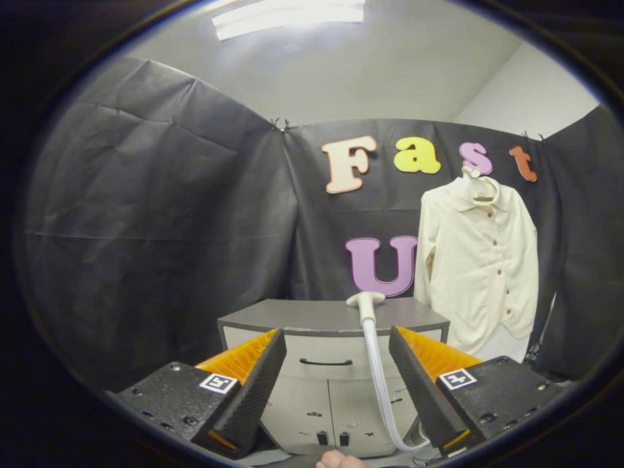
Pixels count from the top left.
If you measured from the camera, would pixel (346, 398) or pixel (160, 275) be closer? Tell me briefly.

Looks like pixel (346, 398).

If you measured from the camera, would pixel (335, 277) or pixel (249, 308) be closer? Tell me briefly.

Looks like pixel (249, 308).

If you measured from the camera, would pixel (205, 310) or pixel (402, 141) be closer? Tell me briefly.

Looks like pixel (205, 310).

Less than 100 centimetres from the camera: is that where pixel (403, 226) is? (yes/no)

Yes

